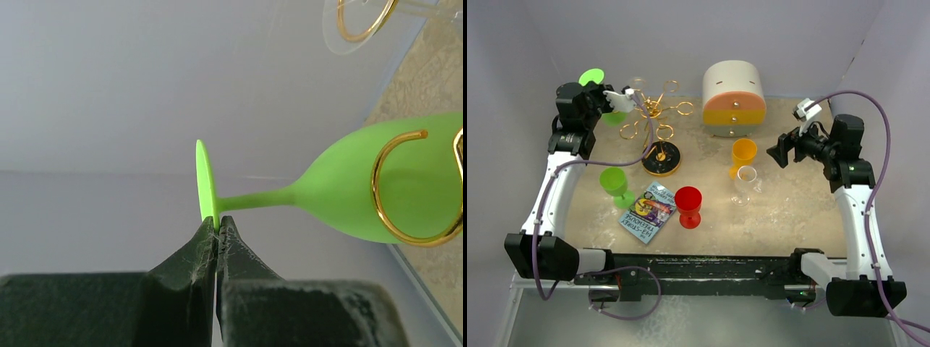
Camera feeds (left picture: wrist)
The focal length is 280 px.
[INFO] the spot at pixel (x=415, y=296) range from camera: 0.464m
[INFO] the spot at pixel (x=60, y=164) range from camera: 0.502m
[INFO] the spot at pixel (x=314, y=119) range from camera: 0.545m
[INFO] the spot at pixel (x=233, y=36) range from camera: 0.413m
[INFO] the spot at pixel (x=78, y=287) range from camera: 0.032m
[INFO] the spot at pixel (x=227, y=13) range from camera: 0.390m
